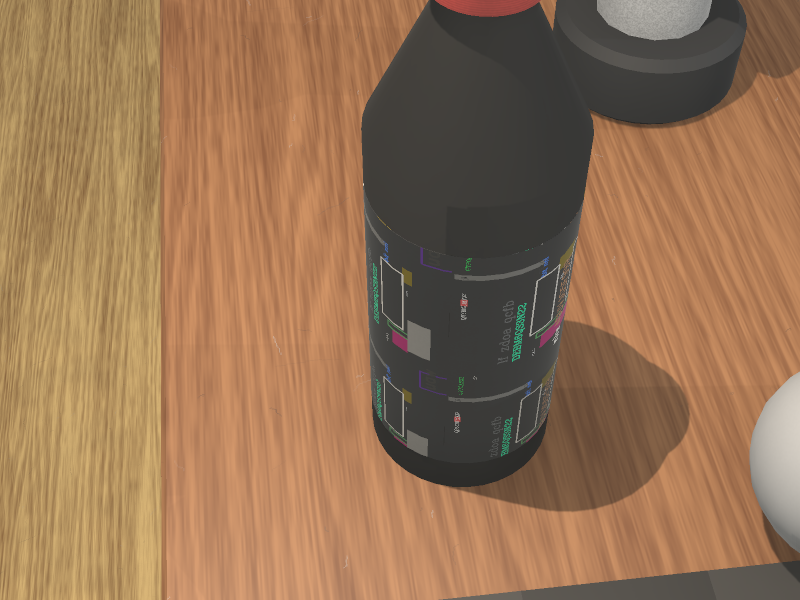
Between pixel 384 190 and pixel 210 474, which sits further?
pixel 210 474

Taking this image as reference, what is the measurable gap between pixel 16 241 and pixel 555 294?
1507mm

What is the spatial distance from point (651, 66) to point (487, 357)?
201 millimetres

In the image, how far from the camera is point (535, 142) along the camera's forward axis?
0.281 metres

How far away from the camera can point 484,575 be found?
0.364 meters

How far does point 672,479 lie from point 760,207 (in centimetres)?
14.0

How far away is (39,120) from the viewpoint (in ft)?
6.157

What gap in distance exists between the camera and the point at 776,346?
0.423 m

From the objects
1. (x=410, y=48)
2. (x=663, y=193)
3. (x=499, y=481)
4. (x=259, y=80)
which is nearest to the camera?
(x=410, y=48)

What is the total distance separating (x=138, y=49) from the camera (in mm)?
1997

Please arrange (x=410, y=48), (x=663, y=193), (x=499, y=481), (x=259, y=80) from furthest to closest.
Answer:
(x=259, y=80)
(x=663, y=193)
(x=499, y=481)
(x=410, y=48)

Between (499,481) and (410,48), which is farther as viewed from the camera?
(499,481)

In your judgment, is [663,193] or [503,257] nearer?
[503,257]

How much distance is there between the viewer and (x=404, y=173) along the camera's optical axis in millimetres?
287

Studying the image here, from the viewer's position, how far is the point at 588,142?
296 mm

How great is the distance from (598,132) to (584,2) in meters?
0.058

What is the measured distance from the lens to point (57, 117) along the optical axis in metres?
1.881

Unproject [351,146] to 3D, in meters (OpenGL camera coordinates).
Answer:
(-0.021, 0.066, -0.495)

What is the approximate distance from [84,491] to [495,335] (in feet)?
3.932

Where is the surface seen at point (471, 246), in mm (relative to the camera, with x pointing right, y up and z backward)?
(18, 14, -295)

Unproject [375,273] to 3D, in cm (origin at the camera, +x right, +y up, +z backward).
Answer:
(-0.7, 0.8, -32.9)

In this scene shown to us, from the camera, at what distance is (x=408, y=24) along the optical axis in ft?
1.807

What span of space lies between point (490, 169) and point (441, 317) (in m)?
0.054
